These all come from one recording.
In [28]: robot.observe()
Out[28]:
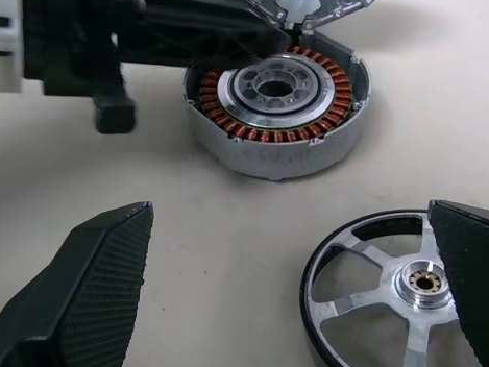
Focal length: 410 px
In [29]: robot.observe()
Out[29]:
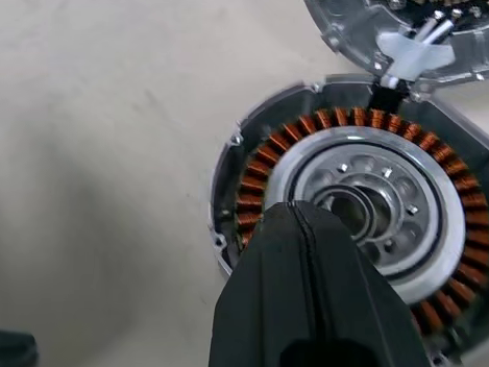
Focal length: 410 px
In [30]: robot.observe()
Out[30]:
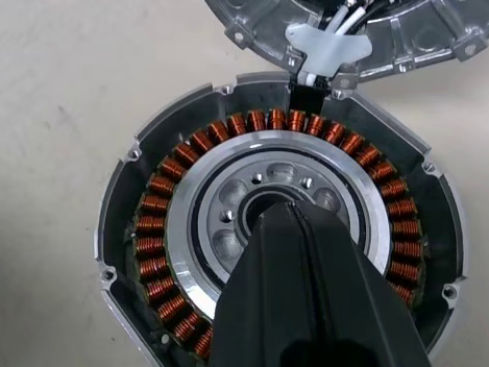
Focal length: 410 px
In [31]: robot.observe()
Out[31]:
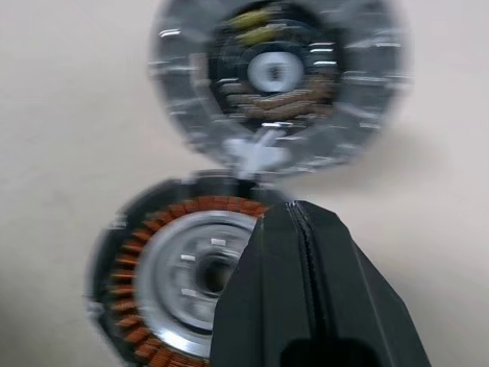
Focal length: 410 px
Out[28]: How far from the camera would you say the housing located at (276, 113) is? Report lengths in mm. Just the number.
198
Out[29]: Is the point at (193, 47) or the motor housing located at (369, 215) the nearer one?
motor housing located at (369, 215)
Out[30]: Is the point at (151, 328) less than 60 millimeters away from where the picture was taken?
no
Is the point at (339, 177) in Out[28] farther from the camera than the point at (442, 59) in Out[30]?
yes
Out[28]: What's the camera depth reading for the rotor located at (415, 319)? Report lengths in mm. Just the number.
134
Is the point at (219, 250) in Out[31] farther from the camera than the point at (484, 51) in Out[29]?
yes
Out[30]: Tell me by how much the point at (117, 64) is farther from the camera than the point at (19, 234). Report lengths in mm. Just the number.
32
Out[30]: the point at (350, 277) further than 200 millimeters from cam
no
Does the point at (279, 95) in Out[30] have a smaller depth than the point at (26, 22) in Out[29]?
yes
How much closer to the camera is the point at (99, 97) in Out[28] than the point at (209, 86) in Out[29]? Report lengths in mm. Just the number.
48
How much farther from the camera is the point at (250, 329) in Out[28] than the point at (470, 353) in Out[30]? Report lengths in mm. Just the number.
40
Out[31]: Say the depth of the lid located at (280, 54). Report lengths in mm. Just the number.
154
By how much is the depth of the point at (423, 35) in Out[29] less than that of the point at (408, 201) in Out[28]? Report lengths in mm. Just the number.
68
